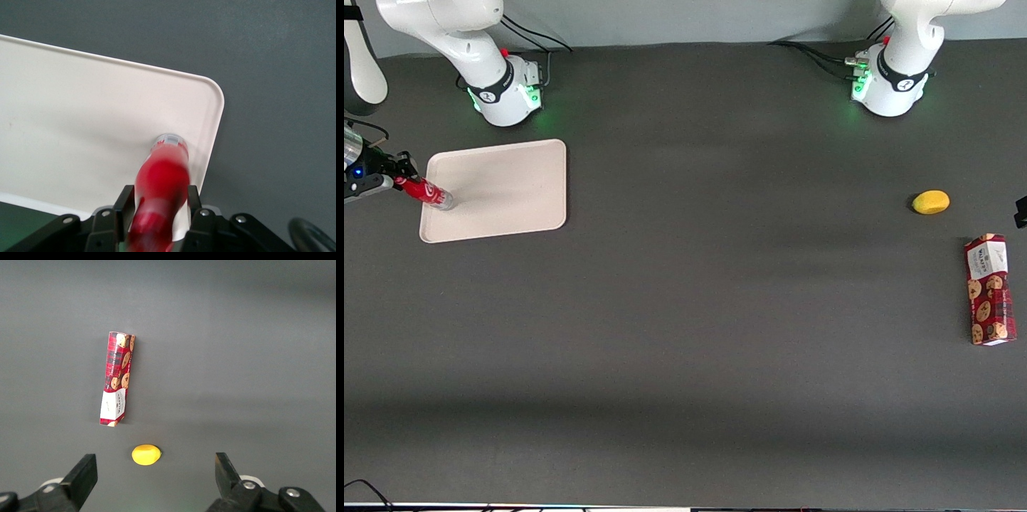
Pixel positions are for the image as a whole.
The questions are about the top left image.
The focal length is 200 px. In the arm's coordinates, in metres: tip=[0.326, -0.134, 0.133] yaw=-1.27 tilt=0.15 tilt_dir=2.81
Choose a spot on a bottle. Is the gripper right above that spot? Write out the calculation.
Bottle: at (162, 178)
Where the gripper would land: (171, 141)
Error right in the image: about 0.006 m (measured parallel to the ground, though from here the point appears left of the landing spot)
Error up in the image: about 0.018 m (measured parallel to the ground, though from here the point appears below the landing spot)
Image right, in the arm's axes = (cos(yaw), sin(yaw)) = (cos(-1.27), sin(-1.27)) = (0.296, -0.955)
Image up, in the arm's axes = (-sin(yaw), cos(yaw)) = (0.955, 0.296)
Move = error right * image right + error up * image up = 0.006 * (0.296, -0.955) + 0.018 * (0.955, 0.296) = (0.019, 0.000) m
New position = tip + move = (0.326, -0.134) + (0.019, 0.000) = (0.345, -0.134) m
Distance to move = sqrt(0.019^2 + 0.000^2) = 0.019 m
Lined up (within 0.02 m)? 0.019 < 0.02, so yes
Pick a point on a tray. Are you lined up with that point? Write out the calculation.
Tray: at (79, 120)
Where the gripper would land: (171, 141)
Error right in the image: about -0.132 m
Error up in the image: about 0.030 m
Image right, in the arm's axes = (cos(yaw), sin(yaw)) = (cos(-1.27), sin(-1.27)) = (0.296, -0.955)
Image up, in the arm's axes = (-sin(yaw), cos(yaw)) = (0.955, 0.296)
Move = error right * image right + error up * image up = -0.132 * (0.296, -0.955) + 0.030 * (0.955, 0.296) = (-0.010, 0.135) m
New position = tip + move = (0.326, -0.134) + (-0.010, 0.135) = (0.316, 0.001) m
Distance to move = sqrt((-0.010)^2 + 0.135^2) = 0.135 m
Lined up (within 0.02 m)? 0.135 >= 0.02, so no
